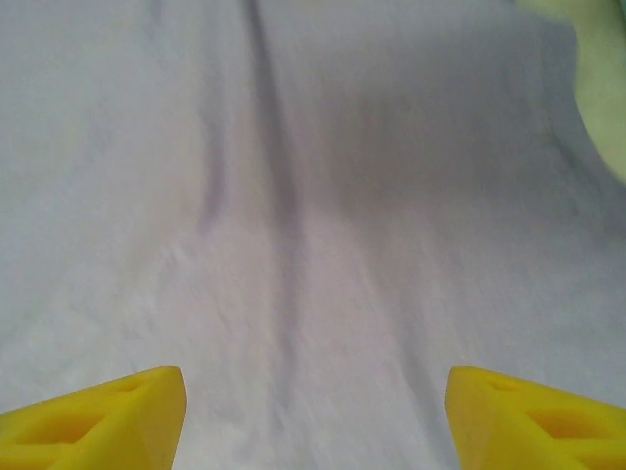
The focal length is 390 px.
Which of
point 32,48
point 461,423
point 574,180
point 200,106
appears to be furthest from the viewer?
point 32,48

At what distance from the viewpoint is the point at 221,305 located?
0.227 metres

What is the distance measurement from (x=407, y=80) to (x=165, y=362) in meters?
0.215

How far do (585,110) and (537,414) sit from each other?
18.0 cm

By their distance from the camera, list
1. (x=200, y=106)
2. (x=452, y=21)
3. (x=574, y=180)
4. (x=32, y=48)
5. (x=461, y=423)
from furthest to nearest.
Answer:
(x=32, y=48) > (x=200, y=106) > (x=452, y=21) > (x=574, y=180) > (x=461, y=423)

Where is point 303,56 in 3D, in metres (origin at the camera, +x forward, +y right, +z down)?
(0.229, -0.006, -0.105)

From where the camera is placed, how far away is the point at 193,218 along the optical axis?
0.776ft

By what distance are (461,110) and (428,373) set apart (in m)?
0.138

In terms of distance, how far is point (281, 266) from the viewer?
22.1cm

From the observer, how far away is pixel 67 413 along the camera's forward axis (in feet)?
0.230

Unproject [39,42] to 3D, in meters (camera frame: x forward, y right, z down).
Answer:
(0.278, -0.196, -0.138)

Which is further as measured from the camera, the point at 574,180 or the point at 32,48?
the point at 32,48

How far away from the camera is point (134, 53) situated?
257mm

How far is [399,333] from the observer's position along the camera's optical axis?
0.665 ft

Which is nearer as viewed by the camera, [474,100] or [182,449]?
[474,100]

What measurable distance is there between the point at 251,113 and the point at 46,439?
0.199 metres

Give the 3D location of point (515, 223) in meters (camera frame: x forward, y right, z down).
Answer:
(0.194, 0.102, -0.006)

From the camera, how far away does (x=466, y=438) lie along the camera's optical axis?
8.3 cm

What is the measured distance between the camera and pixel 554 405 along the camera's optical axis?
70mm

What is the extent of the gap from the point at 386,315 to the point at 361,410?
0.170 feet

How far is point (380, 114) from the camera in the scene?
8.47 inches

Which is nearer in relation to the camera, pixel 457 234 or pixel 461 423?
pixel 461 423

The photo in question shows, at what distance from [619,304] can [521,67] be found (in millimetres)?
126
